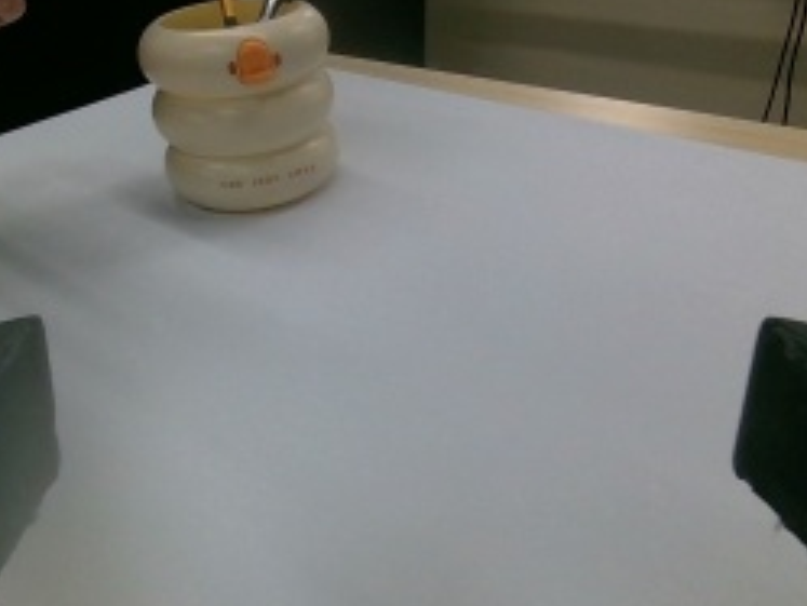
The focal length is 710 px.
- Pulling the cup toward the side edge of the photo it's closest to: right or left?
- Left
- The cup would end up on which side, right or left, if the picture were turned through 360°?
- Left
